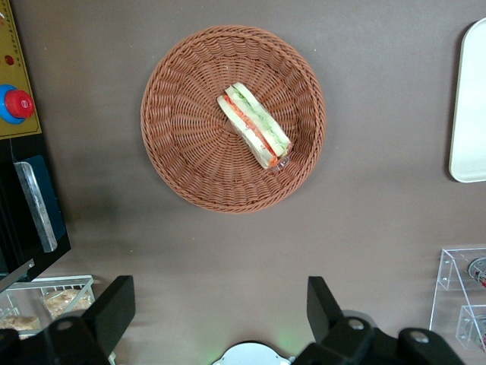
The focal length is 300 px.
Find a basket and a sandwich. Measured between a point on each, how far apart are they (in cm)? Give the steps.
Basket: at (174, 151), depth ≈ 52.5 cm
Sandwich: at (255, 125), depth ≈ 43.1 cm
Offset in the image plane ≈ 14.4 cm
Depth offset = 52.5 - 43.1 = 9.4 cm
Total distance = sqrt(offset in the image plane^2 + depth offset^2) = sqrt(14.4^2 + 9.4^2) = 17.2 cm
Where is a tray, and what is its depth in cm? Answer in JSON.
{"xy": [471, 106], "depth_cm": 48.8}
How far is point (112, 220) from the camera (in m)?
0.589
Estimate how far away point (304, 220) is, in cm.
57.5
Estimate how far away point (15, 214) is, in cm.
44.0
